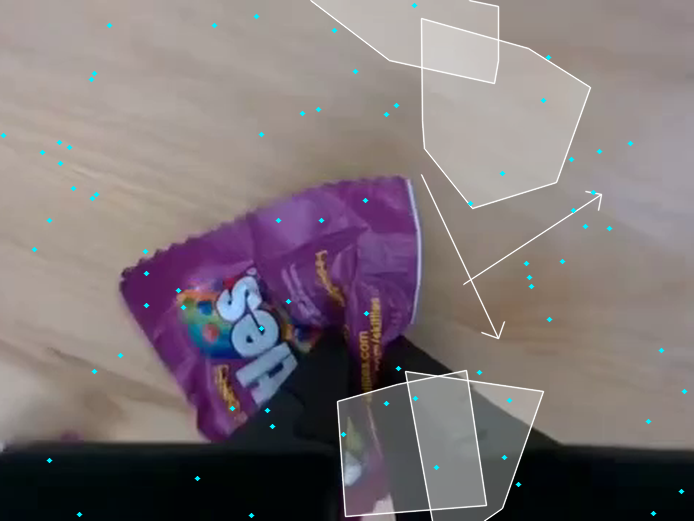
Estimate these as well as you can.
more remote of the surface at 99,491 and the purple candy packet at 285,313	the purple candy packet at 285,313
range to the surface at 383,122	0.11 m
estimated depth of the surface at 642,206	0.11 m
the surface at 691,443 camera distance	0.12 m
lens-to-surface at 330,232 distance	0.10 m
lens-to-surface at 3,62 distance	0.10 m
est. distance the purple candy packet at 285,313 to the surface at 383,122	0.05 m
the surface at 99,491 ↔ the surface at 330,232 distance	0.08 m
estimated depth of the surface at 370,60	0.10 m
